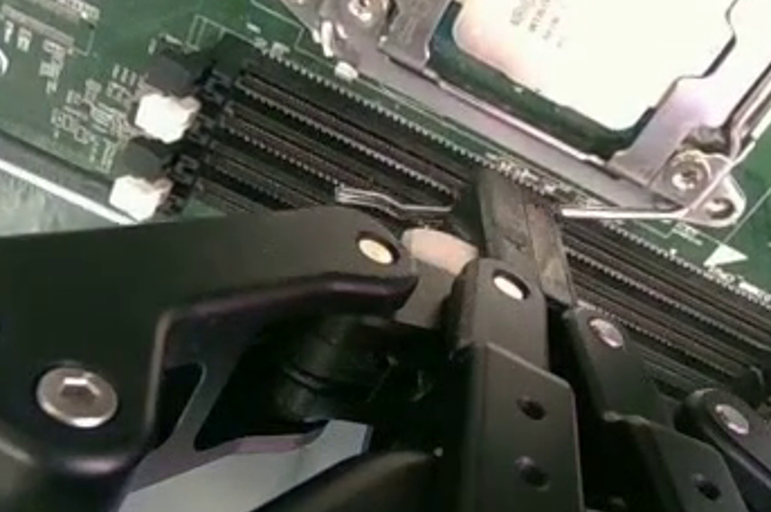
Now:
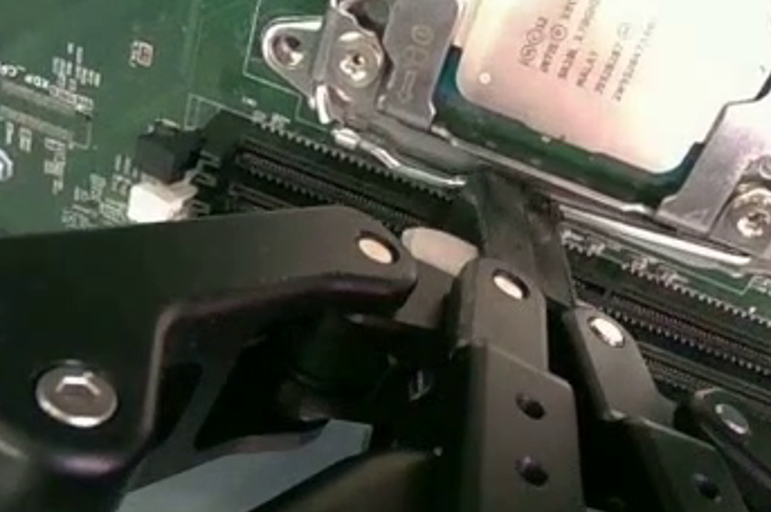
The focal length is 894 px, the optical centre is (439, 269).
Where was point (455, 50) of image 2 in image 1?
[455, 4]
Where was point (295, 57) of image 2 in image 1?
out of view
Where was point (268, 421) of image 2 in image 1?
on the gripper
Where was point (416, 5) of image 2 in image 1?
out of view
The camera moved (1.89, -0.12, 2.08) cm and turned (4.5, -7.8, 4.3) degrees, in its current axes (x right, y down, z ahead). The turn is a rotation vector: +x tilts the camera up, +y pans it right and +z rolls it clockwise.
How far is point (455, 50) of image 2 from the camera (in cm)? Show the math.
Match in image 1: (455, 4)
Lens distortion: small
Without the rotation = (455, 4) rotated by (-4.5, 7.8, -4.3) degrees = (559, 72)
Disparity in x = 559 - 455 = 104 px
Pixels from centre = 559 - 439 = 120 px
Depth = (focal length * move right - pixels from centre * move ahead) / disparity = (894 * 1.89 - 120 * 2.08) / 104 = (1689.66 - 249.6) / 104 = 1440.06 / 104 = 13.8 cm
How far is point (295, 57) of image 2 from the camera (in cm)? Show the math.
Match in image 1: out of view, so can't triangulate
Estimated depth ≈ 15.4 cm
